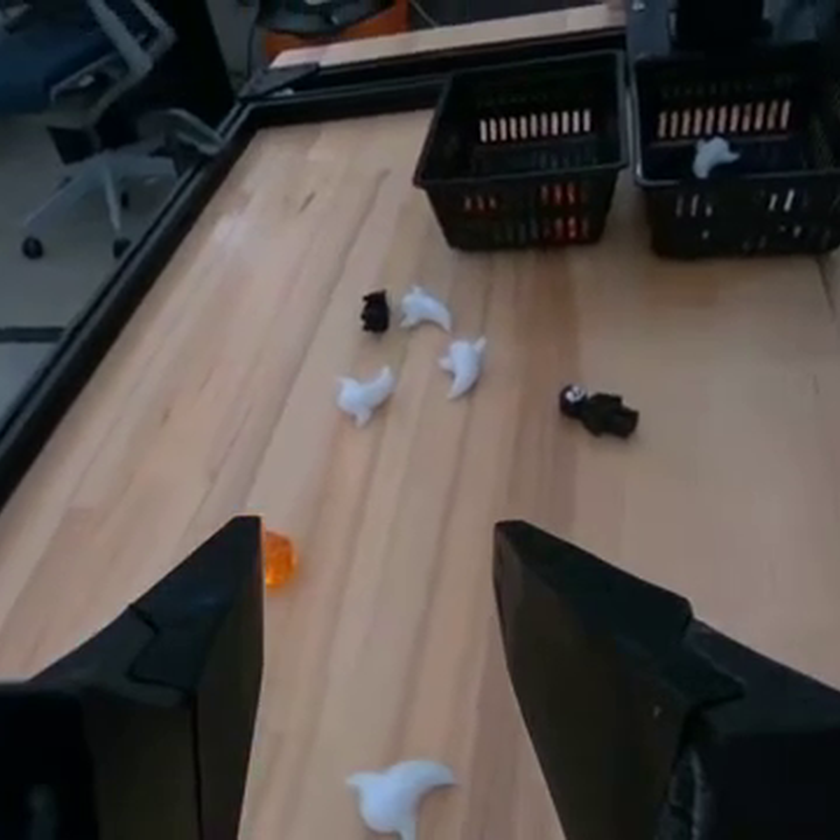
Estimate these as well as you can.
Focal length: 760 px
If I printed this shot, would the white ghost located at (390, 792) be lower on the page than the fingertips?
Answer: Yes.
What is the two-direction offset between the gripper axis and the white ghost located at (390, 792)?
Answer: Right by 4 millimetres and down by 135 millimetres.
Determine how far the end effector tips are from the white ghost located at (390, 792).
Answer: Approx. 161 millimetres.
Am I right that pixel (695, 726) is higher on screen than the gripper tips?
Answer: No.
